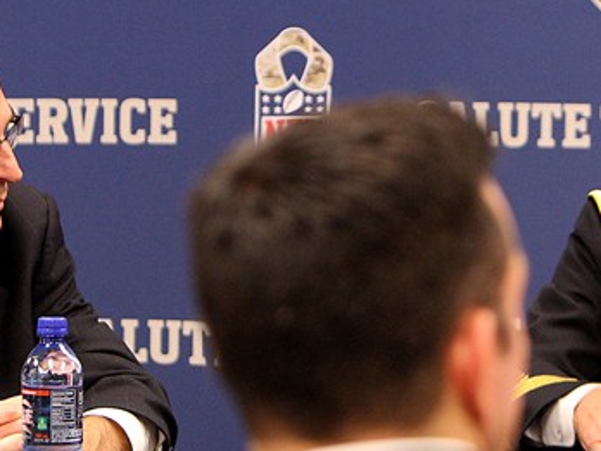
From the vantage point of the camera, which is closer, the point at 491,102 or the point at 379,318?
the point at 379,318

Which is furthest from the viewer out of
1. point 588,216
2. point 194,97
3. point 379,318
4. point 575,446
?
point 194,97

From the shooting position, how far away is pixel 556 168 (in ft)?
25.9

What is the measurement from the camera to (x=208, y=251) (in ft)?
7.13

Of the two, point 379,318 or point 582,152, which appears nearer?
point 379,318

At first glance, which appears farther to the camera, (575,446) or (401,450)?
(575,446)

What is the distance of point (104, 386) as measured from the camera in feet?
18.2

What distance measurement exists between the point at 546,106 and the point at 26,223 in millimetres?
2030

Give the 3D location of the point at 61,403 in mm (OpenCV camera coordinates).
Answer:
(-330, 245, 4590)

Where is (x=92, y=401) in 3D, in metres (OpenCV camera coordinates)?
(-0.34, 0.29, 5.43)

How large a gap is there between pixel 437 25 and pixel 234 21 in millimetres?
479

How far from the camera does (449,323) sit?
2.13 m

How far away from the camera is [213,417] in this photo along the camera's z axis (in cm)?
803

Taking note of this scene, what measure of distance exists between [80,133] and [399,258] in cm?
570

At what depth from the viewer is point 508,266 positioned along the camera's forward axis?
223 centimetres

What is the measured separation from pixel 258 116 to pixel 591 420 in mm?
2687

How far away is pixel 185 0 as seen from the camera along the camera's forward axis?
7742 mm

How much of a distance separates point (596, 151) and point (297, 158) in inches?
227

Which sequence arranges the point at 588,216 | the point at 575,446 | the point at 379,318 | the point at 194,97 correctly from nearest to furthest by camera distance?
the point at 379,318 < the point at 575,446 < the point at 588,216 < the point at 194,97

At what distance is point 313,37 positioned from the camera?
7.75 metres

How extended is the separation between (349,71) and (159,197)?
1.77 ft

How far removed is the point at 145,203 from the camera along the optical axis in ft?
25.7

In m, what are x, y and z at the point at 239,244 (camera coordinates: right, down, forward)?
(-0.04, 0.01, 2.13)
